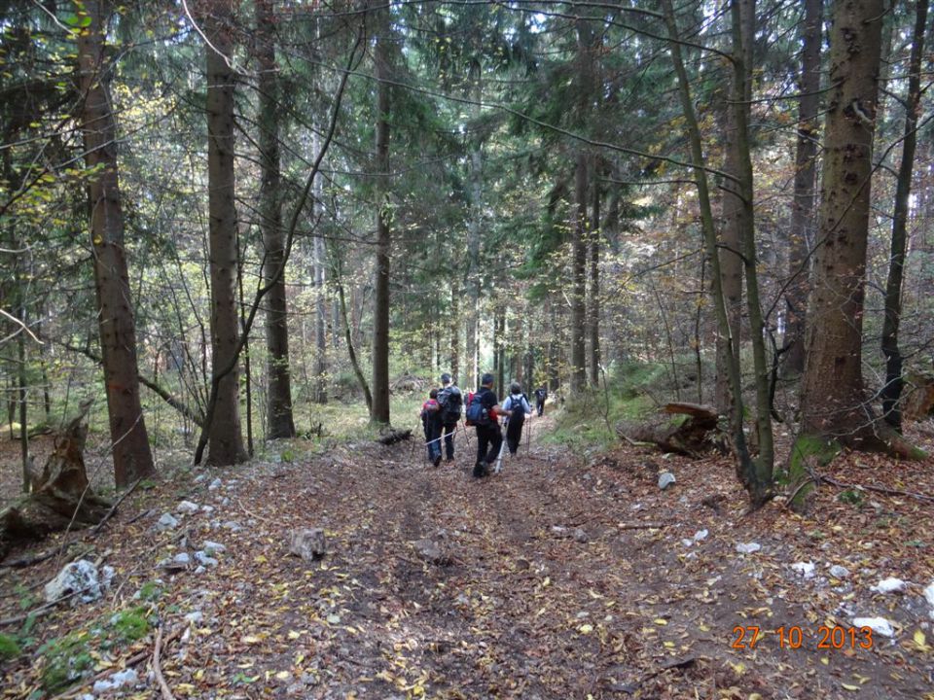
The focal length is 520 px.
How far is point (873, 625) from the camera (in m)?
3.25
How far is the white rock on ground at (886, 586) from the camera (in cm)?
348.6
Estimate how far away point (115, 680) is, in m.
2.94
